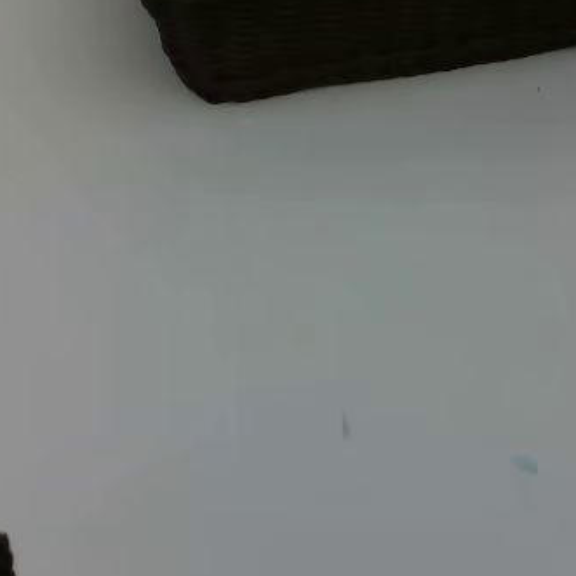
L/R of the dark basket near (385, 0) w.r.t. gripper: right
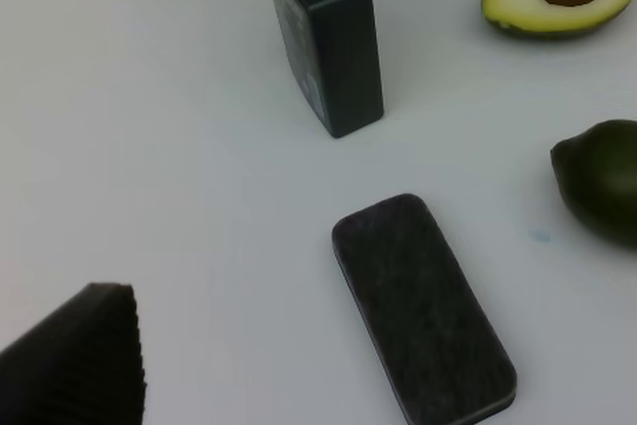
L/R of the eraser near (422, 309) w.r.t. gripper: right
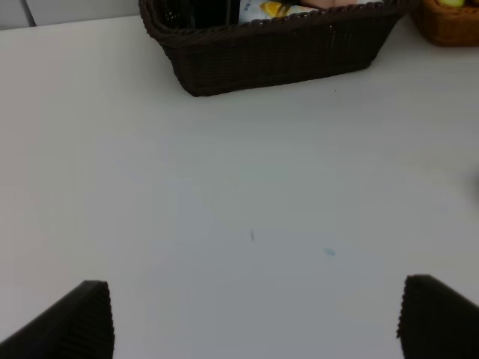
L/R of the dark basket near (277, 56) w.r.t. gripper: right
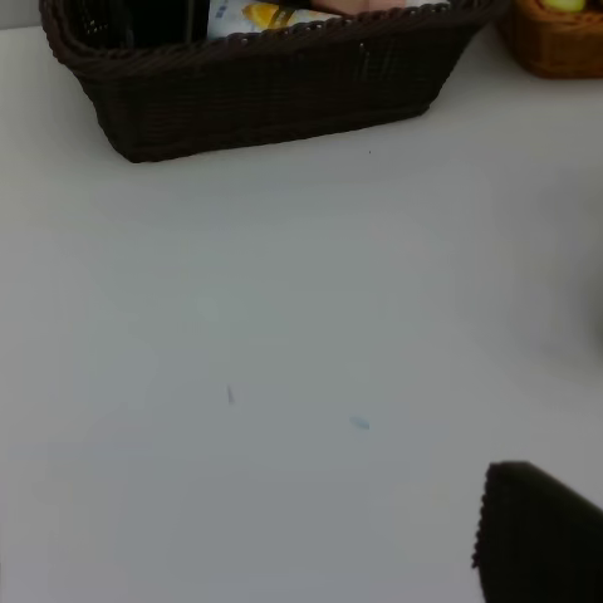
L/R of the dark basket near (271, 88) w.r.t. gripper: right
